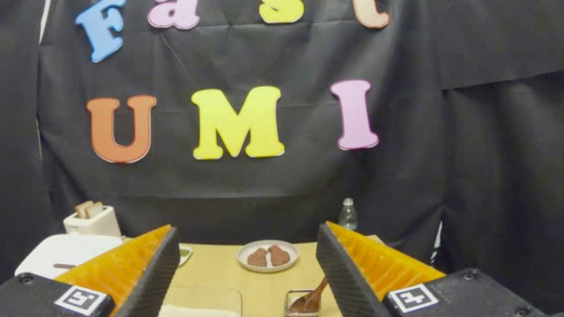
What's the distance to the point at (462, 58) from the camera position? 962 mm.
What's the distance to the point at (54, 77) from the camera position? 861 mm.
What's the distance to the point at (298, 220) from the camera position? 1118 mm.
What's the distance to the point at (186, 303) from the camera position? 623 mm.
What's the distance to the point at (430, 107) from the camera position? 1133 mm.
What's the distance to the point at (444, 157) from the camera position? 1143 mm.
